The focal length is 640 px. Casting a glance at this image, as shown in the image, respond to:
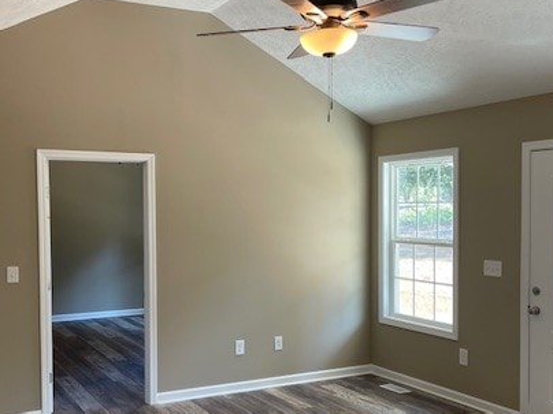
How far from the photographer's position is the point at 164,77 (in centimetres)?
530

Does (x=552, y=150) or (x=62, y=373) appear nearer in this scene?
(x=552, y=150)

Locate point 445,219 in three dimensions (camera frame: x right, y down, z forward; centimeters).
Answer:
(147, 11, 565)

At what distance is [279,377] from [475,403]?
5.59 feet

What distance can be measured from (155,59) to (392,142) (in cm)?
233

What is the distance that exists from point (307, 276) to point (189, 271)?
3.94 ft

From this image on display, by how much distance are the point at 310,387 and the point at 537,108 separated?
3.02 m

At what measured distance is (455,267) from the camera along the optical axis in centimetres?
546

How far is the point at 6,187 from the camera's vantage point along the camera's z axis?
15.1 feet

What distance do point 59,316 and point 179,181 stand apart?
15.4 feet

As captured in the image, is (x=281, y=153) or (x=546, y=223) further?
(x=281, y=153)

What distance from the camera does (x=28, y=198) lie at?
468 centimetres

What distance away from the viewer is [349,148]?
6.24 meters

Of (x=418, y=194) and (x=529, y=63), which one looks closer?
(x=529, y=63)

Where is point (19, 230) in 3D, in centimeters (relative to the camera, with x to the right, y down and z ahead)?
(-192, 17, 465)

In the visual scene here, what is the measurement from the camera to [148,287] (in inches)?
204

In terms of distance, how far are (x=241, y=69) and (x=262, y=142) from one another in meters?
0.67

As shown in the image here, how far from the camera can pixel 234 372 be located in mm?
5579

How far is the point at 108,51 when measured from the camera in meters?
5.05

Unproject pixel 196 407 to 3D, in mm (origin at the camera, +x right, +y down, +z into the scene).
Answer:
(-661, 1662, 5131)

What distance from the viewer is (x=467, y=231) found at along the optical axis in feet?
17.5
